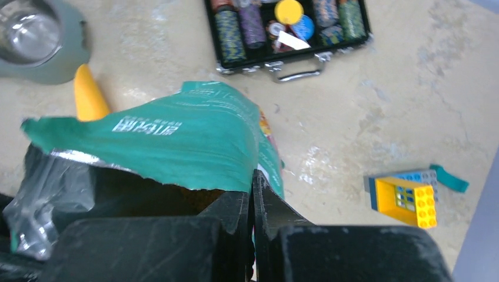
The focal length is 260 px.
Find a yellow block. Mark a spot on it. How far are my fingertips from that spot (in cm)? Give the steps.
Where the fingertips would meet: at (250, 189), depth ≈ 14.8 cm
Yellow block: at (92, 108), depth ≈ 42.9 cm
Forward = object depth − fingertip depth = 42.9 − 14.8 = 28.1 cm
Right of the fingertips ≈ -27.2 cm
Down from the fingertips ≈ -8.7 cm
Straight-line distance = √(forward² + right² + down²) = √(28.1² + (-27.2)² + (-8.7)²) = 40.1 cm
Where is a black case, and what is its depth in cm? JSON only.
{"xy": [262, 58], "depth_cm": 46.4}
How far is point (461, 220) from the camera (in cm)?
53.9
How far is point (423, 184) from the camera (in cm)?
39.5
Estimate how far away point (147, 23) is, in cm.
48.4
